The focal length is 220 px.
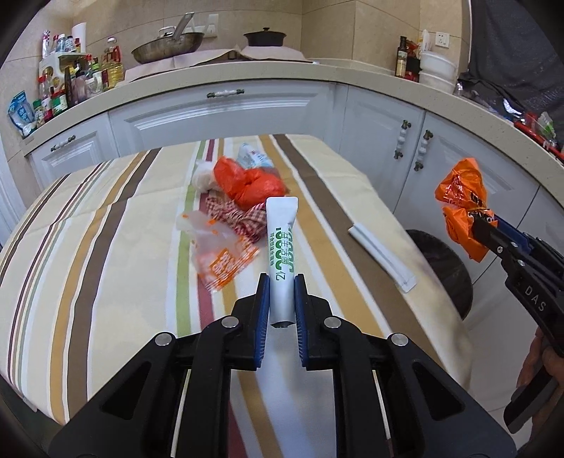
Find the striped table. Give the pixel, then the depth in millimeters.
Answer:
(105,246), 194 millimeters

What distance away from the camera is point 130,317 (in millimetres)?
140

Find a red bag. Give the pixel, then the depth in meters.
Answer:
(246, 183), 0.230 meters

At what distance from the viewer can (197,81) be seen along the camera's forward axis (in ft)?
1.65

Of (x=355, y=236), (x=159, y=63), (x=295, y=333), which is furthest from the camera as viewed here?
(x=159, y=63)

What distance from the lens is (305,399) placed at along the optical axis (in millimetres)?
109

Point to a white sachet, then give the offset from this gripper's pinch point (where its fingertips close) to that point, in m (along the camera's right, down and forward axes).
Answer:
[280, 240], offset (-0.002, -0.027, 0.014)

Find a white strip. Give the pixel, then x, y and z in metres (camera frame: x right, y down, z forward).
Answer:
(381,259), at (0.094, 0.030, 0.193)

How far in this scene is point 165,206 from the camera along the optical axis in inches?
9.91

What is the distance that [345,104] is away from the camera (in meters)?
0.68

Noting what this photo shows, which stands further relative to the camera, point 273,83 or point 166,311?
point 273,83

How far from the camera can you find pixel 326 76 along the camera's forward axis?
0.63 meters

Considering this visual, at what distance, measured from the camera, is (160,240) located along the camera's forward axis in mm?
209

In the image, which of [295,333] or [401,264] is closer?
[295,333]

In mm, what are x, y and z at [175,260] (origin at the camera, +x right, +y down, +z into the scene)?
(-104, 32, 190)

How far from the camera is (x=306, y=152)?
0.39 metres

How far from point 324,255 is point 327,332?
0.13 metres

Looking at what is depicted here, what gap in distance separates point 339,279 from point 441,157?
0.47 meters

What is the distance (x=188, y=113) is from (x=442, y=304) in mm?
747

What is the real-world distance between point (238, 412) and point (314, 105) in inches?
33.54

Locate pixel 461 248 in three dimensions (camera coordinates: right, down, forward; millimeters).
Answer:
(451, 53, 412)

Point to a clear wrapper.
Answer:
(219, 254)
